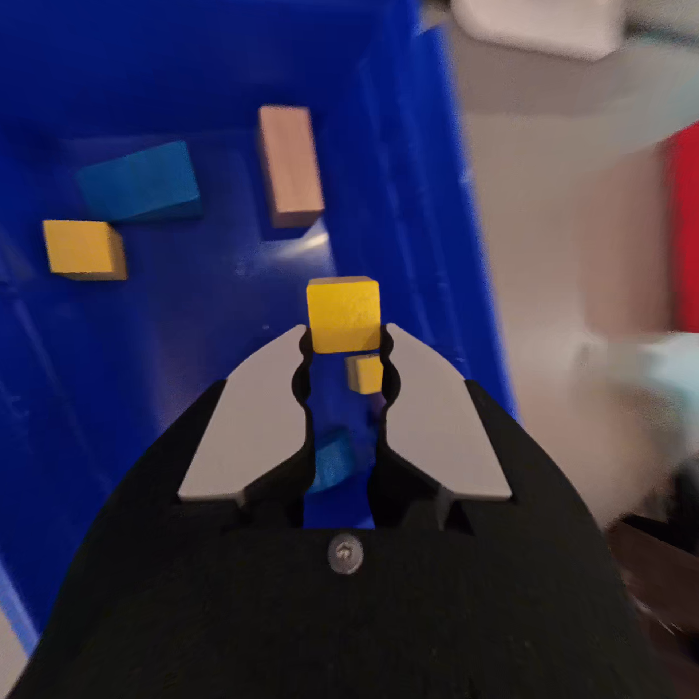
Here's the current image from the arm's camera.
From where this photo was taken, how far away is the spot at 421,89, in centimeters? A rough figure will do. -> It's roughly 15 centimeters from the lens.
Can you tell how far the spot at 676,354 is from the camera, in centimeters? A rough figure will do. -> That's 42 centimeters.
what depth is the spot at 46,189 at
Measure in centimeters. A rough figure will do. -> Approximately 16 centimeters.
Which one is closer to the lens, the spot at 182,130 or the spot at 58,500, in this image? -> The spot at 58,500 is closest.
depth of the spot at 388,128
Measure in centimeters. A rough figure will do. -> I'd estimate 17 centimeters.
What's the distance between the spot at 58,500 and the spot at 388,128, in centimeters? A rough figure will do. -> roughly 23 centimeters
